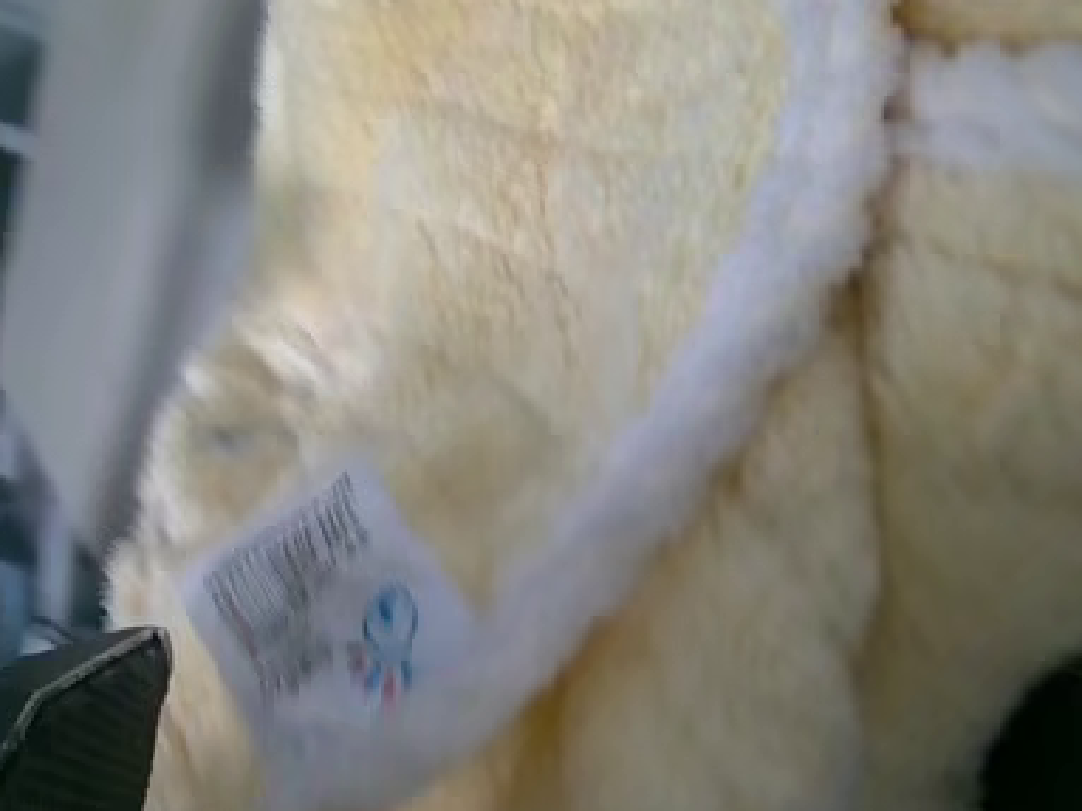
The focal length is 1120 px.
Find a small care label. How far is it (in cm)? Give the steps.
Location: (323, 611)
Edges: (226, 679), (428, 549)
Size in pixels = sqrt((428 - 226)^2 + (679 - 549)^2) = 240 px
Real size: about 2.3 cm
Depth = focal length * real size / size in pixels = 1120 * 2.3 / 240 = 10.7 cm
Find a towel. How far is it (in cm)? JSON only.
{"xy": [724, 374], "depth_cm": 7.3}
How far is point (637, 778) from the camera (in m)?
0.07
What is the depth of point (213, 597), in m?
0.11
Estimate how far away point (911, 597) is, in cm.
7.4
